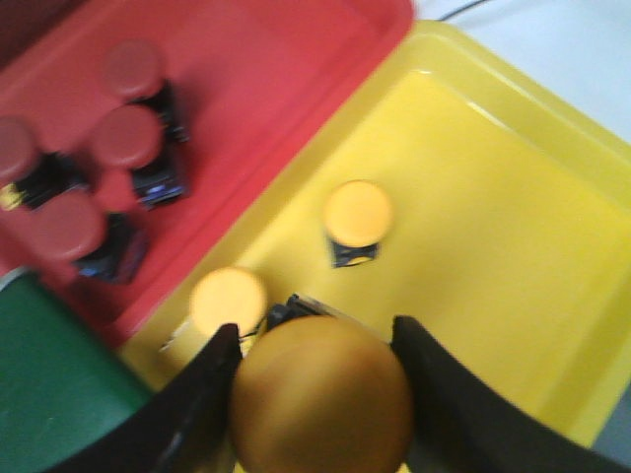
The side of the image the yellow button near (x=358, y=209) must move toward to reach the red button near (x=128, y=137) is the left.
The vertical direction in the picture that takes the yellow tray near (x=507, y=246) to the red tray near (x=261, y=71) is up.
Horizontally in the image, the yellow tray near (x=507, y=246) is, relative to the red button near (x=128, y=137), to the right.
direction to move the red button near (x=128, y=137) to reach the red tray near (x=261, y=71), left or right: right
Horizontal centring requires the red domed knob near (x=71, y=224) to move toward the right.
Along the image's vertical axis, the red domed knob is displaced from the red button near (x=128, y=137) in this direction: down.
